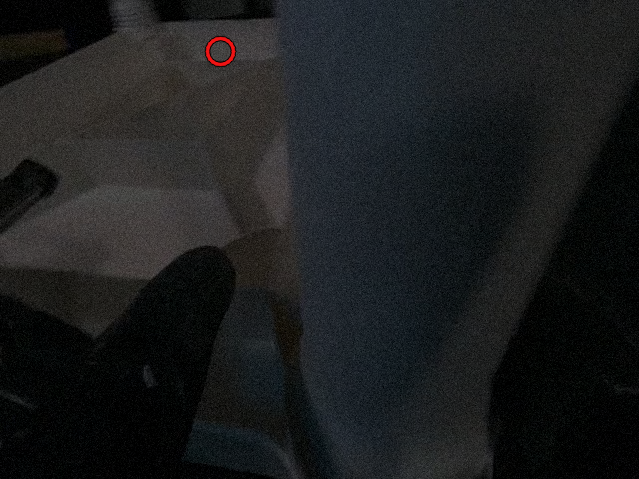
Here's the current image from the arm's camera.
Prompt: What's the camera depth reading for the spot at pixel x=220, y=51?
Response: Roughly 422 mm.

